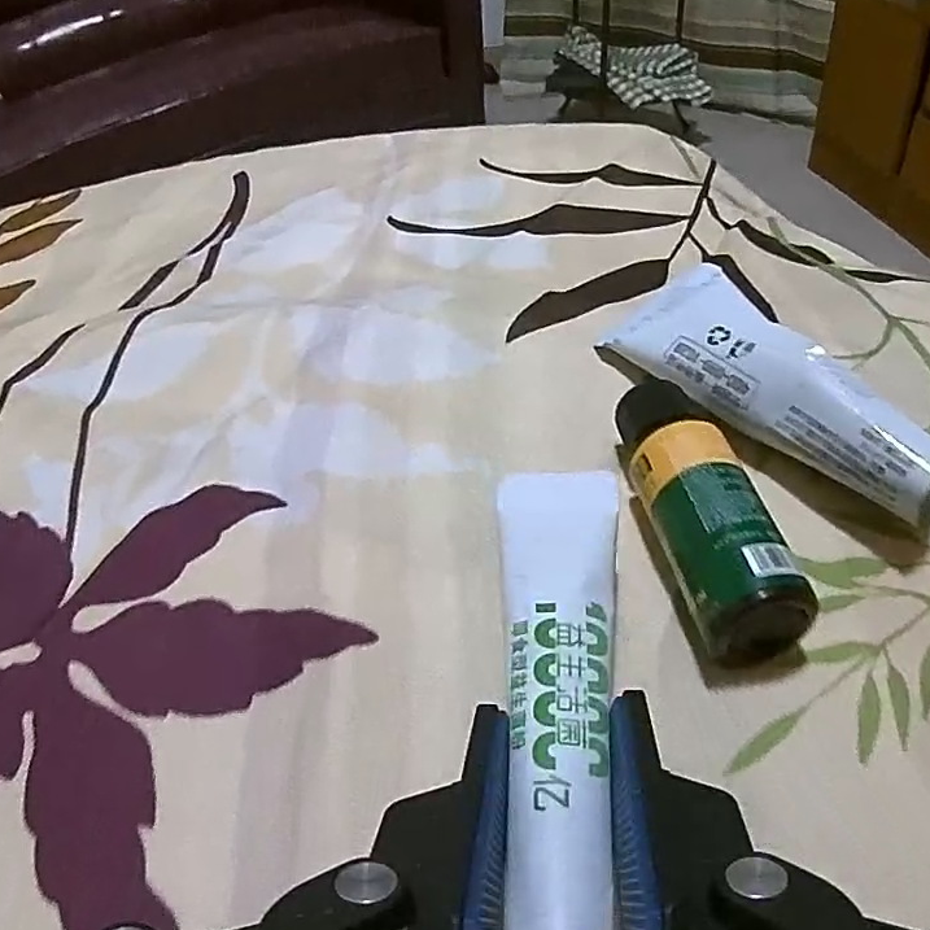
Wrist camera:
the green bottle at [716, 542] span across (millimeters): 24
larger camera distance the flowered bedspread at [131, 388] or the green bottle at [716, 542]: flowered bedspread
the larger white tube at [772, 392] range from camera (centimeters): 18.2
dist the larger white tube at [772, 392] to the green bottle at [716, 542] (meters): 0.051
